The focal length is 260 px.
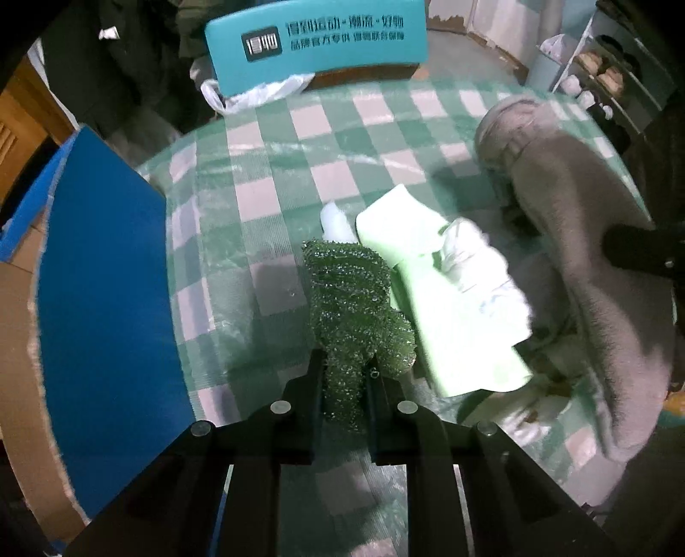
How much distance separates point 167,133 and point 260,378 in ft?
2.31

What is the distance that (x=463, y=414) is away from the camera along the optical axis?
146mm

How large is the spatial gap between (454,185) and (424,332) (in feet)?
0.45

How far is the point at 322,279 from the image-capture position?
0.12 meters

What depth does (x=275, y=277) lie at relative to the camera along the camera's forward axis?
0.16 meters

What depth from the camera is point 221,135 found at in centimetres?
18.7

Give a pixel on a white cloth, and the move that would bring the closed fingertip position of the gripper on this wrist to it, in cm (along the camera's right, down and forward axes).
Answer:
(483, 274), offset (8.1, -4.3, 0.2)

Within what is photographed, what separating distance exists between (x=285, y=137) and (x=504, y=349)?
0.729 feet

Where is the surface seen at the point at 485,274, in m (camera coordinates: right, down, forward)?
(0.082, -0.008, 0.133)

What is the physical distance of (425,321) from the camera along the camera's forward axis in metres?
0.13

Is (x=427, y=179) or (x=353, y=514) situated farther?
(x=427, y=179)

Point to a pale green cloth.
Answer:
[428,274]

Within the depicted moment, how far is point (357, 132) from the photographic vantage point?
0.646ft

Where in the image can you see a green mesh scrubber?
[353,295]

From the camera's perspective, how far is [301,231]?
0.17 metres

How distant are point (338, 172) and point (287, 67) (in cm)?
25.4

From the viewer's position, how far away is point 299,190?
0.18 m

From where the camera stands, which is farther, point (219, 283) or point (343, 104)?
point (343, 104)

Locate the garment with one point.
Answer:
[578, 240]

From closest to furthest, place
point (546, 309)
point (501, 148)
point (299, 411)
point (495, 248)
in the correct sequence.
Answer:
point (299, 411) < point (501, 148) < point (546, 309) < point (495, 248)

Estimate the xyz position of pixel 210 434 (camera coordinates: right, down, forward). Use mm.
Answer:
(-38, 43, 62)
